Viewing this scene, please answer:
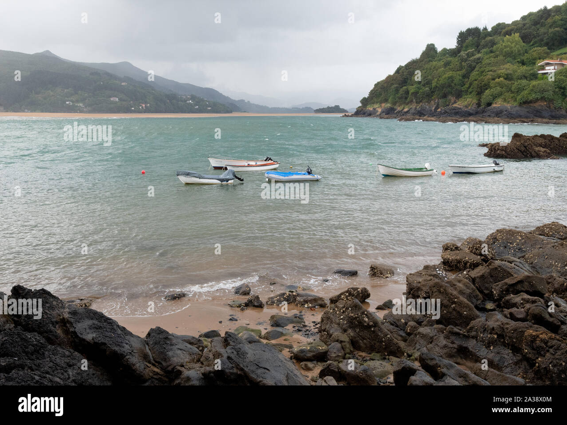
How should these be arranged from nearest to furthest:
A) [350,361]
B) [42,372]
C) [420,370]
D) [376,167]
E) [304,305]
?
1. [42,372]
2. [420,370]
3. [350,361]
4. [304,305]
5. [376,167]

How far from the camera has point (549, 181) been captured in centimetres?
2896

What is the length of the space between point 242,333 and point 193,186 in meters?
21.4

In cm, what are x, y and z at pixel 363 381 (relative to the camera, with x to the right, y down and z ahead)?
(126, 264, 580)

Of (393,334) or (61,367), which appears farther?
(393,334)

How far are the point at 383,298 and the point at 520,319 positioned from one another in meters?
3.71

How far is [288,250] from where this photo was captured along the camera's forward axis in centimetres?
1455

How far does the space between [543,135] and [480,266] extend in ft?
155

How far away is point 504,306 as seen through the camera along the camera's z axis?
27.2 ft

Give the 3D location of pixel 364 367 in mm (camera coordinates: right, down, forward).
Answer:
(1331, 2544, 6065)

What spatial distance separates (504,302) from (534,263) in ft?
12.2

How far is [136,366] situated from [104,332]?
721 millimetres

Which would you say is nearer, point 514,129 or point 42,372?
point 42,372

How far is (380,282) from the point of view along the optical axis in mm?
11722

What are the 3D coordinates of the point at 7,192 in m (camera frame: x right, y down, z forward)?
(-18.03, -1.29, 24.32)

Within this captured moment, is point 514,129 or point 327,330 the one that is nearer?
point 327,330

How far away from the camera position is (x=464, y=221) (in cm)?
1851

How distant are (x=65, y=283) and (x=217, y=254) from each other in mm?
5015

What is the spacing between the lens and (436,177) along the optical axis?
33.6 m

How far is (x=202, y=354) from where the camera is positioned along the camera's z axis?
20.8 ft

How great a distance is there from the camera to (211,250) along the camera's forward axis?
14.5 metres

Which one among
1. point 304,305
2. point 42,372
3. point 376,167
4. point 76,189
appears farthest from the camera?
point 376,167

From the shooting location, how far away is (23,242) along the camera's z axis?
14.9m
